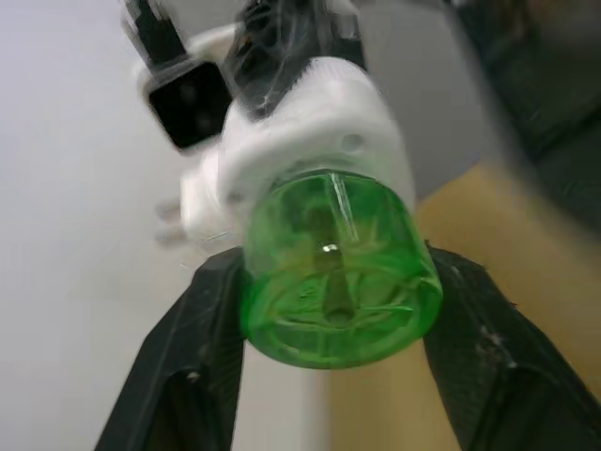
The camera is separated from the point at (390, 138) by 9 cm.
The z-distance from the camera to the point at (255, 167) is 9 cm.
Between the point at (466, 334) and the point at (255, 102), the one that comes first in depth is the point at (466, 334).
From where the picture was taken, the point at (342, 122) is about 8 cm away.
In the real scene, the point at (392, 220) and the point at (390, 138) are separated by 2 cm, point to point.
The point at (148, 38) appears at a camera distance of 18 cm.
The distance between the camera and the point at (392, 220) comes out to 8 cm.
